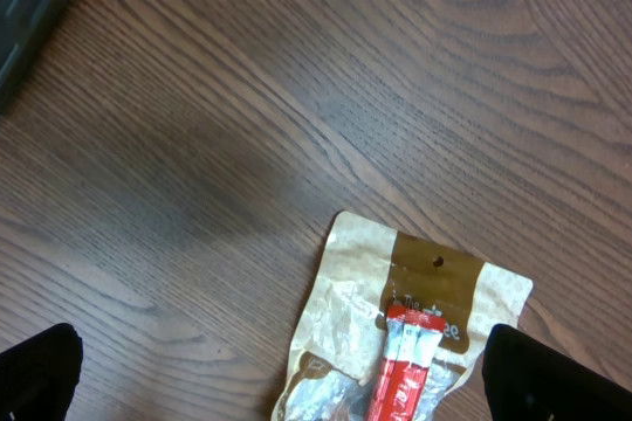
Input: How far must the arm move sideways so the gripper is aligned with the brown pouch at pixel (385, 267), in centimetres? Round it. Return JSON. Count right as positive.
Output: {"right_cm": 7}
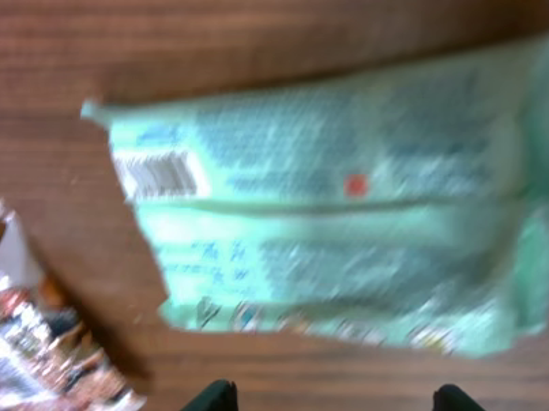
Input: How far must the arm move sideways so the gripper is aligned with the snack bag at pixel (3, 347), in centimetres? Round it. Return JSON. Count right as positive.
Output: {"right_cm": -14}
